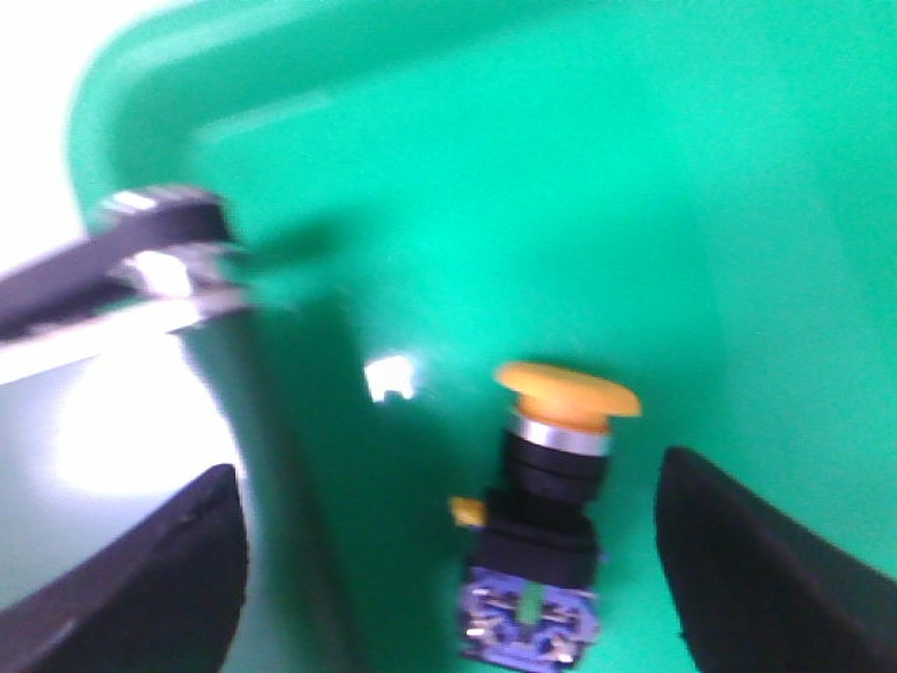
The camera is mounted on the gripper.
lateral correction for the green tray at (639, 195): right
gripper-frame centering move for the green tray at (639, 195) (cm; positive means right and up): 5.7, 3.4
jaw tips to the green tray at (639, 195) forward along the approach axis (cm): 10.8
